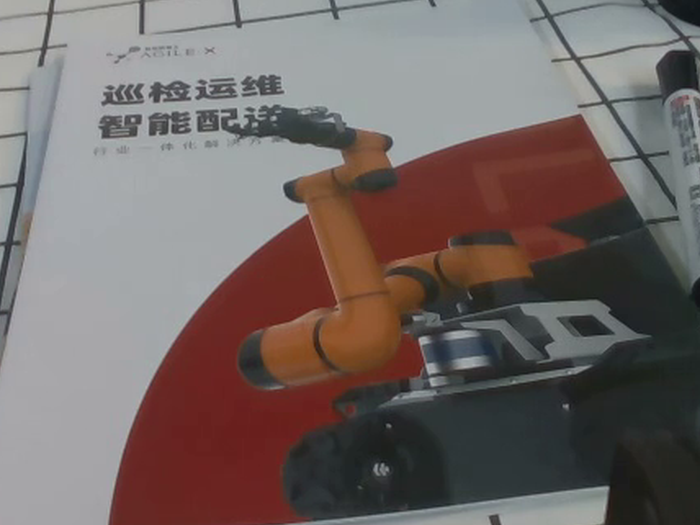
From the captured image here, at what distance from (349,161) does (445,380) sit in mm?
122

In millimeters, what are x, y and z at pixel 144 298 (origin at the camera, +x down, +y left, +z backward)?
(12, 68, -324)

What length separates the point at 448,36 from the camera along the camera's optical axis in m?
0.461

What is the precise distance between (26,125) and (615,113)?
247 millimetres

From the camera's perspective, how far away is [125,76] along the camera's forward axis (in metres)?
0.442

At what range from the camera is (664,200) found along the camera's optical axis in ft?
1.184

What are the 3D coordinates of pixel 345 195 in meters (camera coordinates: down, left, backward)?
(-0.025, 0.002, -0.366)

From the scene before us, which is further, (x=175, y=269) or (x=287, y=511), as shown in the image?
(x=175, y=269)

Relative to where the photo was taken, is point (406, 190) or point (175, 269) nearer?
point (175, 269)

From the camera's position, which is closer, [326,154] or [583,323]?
[583,323]

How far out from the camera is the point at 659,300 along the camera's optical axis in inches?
12.35

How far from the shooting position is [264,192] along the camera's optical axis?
0.370 m

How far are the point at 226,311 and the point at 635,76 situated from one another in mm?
215

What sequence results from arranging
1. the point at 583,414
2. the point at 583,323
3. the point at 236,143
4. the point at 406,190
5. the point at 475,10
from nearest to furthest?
the point at 583,414 → the point at 583,323 → the point at 406,190 → the point at 236,143 → the point at 475,10

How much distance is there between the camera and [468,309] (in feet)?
1.033

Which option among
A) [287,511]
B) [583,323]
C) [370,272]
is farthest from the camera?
[370,272]

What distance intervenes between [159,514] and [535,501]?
0.099 metres

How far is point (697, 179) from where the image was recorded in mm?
344

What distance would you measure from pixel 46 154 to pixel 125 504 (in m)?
0.183

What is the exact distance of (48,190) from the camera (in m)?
0.374

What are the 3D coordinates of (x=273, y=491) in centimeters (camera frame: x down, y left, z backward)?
(6.2, 2.0, -26.3)

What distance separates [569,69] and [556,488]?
0.755 feet

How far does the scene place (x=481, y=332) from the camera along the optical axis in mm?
307
